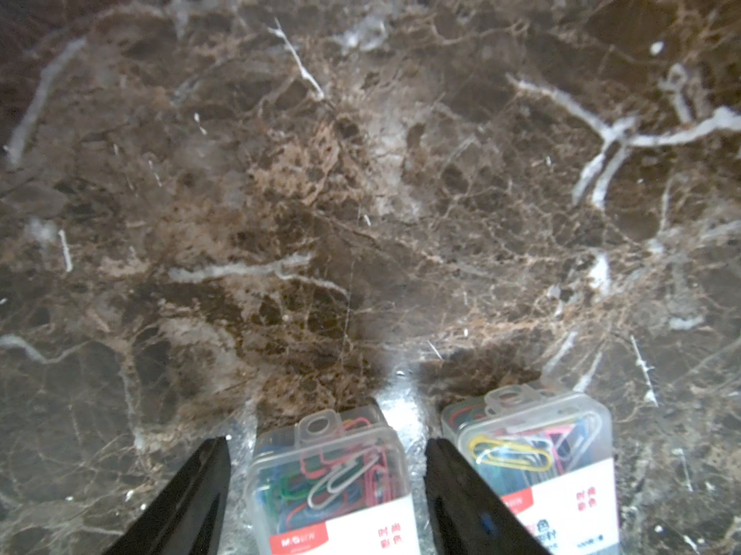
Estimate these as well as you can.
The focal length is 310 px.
To aim at the case at (x=332, y=484), where should the TCP go, across and up or down?
2 mm to the right, 11 mm down
distance from camera to the case at (x=332, y=484)?
approx. 98 mm
